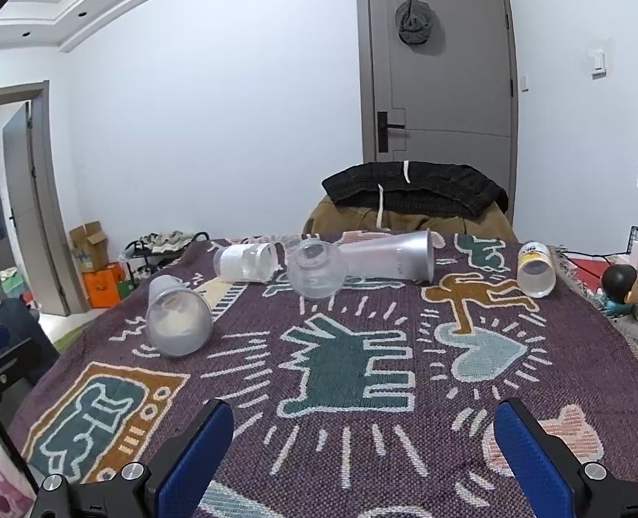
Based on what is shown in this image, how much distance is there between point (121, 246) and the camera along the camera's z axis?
2.271 m

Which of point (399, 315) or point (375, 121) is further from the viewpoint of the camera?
point (375, 121)

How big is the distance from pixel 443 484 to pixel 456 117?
1833mm

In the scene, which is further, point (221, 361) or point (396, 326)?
point (396, 326)

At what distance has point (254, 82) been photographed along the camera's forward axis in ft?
5.638

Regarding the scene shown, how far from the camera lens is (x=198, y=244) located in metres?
0.714

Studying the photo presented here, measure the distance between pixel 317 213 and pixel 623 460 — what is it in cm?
84.0

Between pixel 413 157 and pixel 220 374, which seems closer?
pixel 220 374

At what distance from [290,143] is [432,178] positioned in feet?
3.962

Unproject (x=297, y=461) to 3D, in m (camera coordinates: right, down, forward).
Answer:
(-0.021, 0.156, 0.221)

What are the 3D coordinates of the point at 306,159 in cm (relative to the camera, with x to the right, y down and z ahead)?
(-8.0, -57.3, 184.1)

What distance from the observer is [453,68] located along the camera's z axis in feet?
4.908

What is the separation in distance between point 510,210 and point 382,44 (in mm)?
1209

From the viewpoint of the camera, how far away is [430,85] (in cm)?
156.1

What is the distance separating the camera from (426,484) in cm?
18.5

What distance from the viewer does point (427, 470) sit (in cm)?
19.6

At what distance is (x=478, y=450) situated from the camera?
20.2cm
